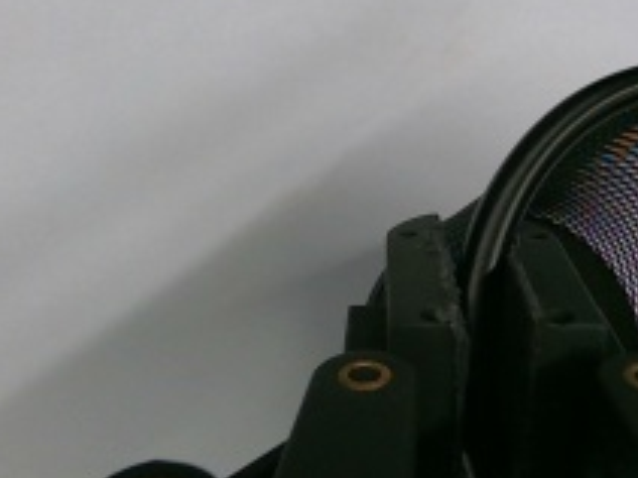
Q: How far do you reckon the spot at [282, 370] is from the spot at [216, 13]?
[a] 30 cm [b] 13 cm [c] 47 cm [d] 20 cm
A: b
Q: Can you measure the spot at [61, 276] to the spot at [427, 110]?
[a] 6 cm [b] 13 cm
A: b
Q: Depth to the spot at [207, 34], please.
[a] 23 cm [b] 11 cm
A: a
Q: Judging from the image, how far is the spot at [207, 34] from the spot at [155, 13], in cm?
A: 2 cm.
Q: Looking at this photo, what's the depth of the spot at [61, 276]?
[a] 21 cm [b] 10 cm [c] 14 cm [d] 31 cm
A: a
